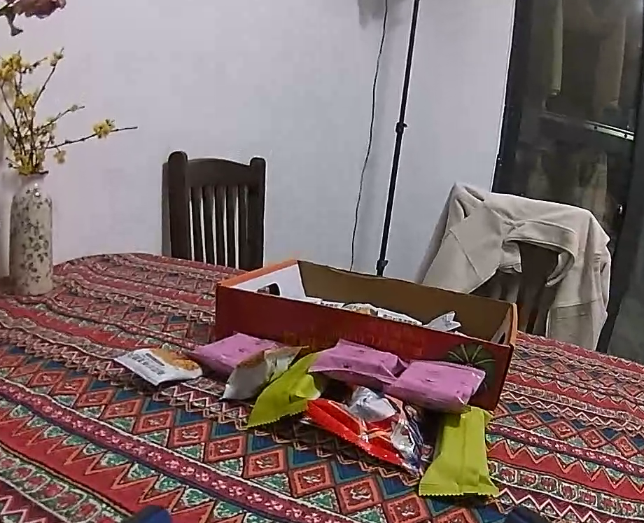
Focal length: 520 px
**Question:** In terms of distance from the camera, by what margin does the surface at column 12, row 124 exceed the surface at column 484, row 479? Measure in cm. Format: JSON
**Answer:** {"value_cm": 41.0}

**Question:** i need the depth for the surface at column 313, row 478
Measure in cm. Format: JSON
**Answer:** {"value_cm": 34.1}

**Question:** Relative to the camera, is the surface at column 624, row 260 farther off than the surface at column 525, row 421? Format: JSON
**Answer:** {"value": true}

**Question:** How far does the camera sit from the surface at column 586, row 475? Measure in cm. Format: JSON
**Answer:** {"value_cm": 37.5}

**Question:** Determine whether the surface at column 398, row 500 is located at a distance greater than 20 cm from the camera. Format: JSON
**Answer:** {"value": true}

